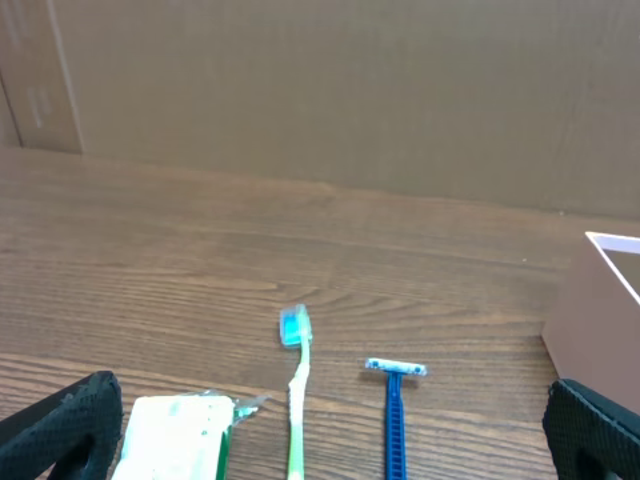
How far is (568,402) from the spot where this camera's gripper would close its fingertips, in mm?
49

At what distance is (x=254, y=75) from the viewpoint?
55.6cm

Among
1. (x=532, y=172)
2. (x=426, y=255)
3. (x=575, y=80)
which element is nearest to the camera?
(x=426, y=255)

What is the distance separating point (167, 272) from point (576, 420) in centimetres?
38.5

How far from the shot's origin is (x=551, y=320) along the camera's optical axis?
1.143 ft

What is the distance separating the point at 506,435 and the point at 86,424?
0.904 ft

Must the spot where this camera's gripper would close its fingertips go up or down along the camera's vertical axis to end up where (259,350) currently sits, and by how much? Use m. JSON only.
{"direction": "down", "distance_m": 0.050}

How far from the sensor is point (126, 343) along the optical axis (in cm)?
33.2

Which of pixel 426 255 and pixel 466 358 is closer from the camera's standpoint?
pixel 466 358

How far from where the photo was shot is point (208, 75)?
0.565 metres

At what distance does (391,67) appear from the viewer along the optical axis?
52.7 centimetres

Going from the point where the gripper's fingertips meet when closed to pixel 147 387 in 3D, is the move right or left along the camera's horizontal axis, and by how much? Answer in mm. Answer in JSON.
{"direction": "left", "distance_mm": 120}

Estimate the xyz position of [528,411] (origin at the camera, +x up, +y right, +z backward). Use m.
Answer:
(-0.121, 0.147, -0.297)

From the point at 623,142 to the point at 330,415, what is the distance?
514mm

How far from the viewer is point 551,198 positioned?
0.585m

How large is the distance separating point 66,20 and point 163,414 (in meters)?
0.539

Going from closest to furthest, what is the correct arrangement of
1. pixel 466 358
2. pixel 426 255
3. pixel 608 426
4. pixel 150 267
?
pixel 608 426 < pixel 466 358 < pixel 150 267 < pixel 426 255

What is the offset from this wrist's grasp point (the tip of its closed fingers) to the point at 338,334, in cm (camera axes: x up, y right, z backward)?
(-4.3, 1.2, -25.9)

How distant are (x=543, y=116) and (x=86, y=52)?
59.5cm

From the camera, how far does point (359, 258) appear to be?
45.6 cm

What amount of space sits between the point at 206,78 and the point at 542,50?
0.414 meters

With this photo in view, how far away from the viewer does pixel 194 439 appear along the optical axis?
0.235 m

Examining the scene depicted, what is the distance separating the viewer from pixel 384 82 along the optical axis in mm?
538

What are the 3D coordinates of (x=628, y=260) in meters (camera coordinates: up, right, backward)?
(-0.016, 0.234, -0.316)

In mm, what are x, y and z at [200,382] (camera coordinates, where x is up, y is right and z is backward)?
(-99, -83, -305)

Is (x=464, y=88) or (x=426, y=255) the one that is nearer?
(x=426, y=255)
